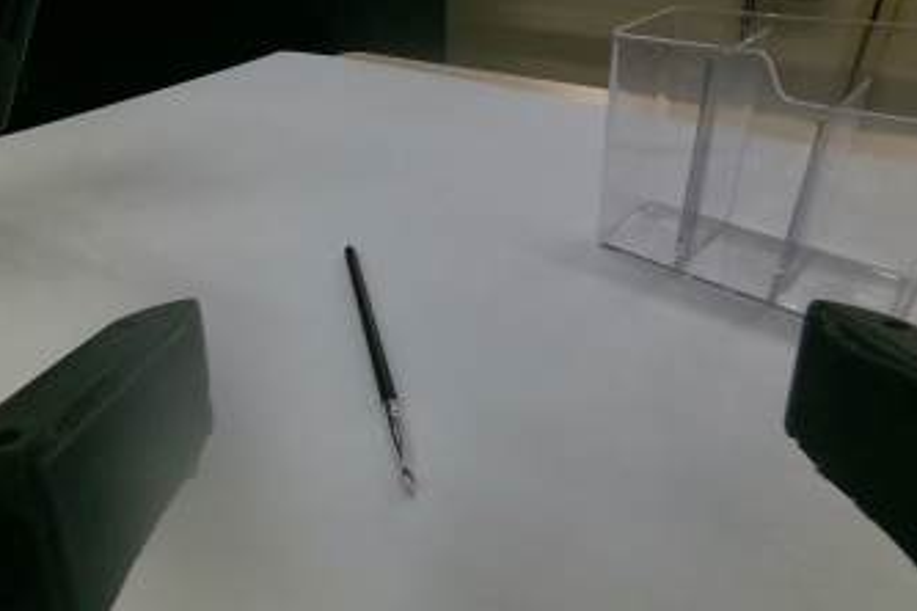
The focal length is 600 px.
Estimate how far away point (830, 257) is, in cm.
21.8
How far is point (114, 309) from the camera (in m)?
0.28
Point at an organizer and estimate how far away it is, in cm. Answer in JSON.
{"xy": [802, 127], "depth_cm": 20.5}
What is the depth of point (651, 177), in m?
0.26
